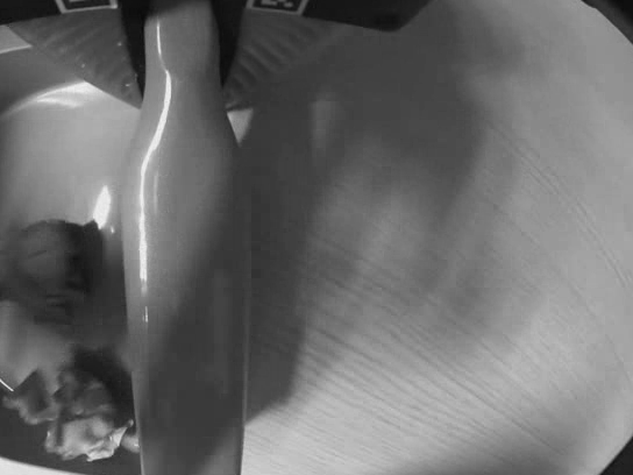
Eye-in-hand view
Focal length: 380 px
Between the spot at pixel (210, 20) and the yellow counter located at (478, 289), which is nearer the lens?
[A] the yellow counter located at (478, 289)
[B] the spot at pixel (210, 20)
B
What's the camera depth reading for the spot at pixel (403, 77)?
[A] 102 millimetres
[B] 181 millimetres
B
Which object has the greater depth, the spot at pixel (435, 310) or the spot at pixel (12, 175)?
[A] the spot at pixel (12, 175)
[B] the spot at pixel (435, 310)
B
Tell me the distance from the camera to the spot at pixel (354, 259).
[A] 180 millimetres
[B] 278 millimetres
A
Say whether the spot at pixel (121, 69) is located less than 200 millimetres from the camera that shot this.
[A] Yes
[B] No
A
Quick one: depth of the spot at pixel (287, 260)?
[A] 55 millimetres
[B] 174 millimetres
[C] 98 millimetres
B
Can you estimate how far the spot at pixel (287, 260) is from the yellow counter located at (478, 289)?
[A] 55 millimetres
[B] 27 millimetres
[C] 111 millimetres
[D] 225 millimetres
C
